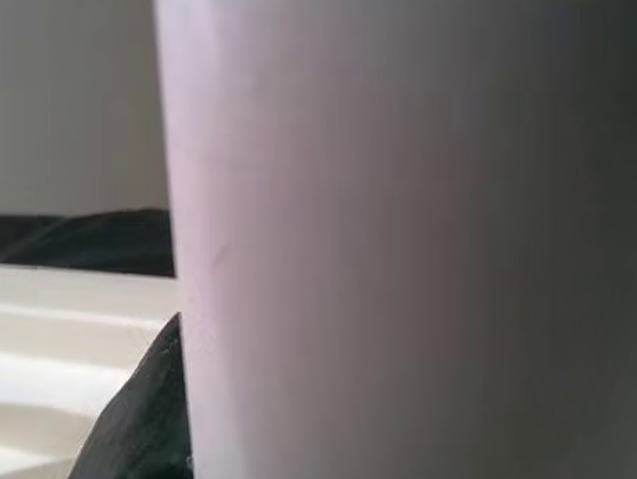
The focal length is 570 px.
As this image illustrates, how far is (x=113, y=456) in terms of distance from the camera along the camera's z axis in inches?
2.55

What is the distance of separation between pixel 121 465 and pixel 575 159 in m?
0.057

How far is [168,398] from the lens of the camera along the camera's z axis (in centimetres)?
7.1

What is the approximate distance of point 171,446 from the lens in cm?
6.7

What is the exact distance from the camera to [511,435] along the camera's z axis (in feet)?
0.189

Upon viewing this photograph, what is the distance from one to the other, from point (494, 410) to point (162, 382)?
4.1 centimetres

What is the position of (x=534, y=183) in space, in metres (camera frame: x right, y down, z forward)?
(0.019, -0.005, 0.049)

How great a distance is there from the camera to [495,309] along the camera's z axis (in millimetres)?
53

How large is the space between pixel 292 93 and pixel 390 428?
0.115 ft

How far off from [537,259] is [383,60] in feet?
0.075

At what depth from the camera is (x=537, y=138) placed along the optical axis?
4.8 centimetres

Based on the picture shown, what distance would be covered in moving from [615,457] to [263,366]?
3.9 centimetres

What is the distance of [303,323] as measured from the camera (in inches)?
2.25

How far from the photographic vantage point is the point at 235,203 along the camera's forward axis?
57 mm

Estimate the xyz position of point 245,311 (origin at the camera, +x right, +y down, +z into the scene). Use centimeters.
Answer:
(-0.8, 0.8, 6.0)

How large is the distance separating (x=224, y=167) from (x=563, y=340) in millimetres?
37

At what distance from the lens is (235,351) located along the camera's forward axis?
6.2cm

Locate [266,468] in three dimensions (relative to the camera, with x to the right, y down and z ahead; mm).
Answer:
(-6, 26, 63)
